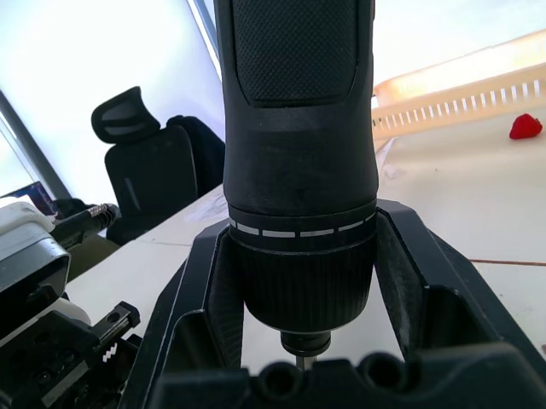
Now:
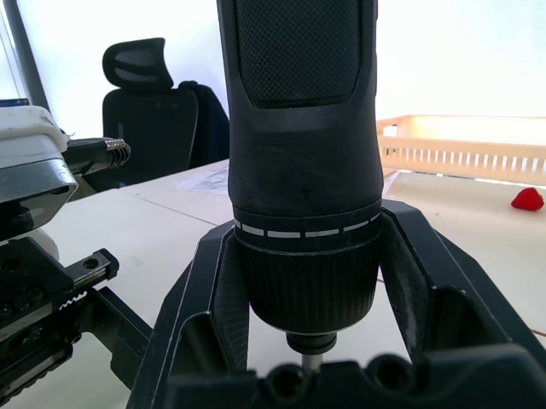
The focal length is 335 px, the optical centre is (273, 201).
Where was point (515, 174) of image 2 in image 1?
[507, 105]
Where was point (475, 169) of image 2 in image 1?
[465, 114]
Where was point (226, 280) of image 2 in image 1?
on the gripper
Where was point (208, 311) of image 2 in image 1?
on the gripper
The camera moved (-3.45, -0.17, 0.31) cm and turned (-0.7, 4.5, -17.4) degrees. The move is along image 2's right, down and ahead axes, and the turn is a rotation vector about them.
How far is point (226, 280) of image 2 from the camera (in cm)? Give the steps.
Match in image 1: it moves with the camera, so can't triangulate
Depth ≈ 7.2 cm
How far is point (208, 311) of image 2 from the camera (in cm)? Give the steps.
Match in image 1: it moves with the camera, so can't triangulate
Depth ≈ 6.1 cm
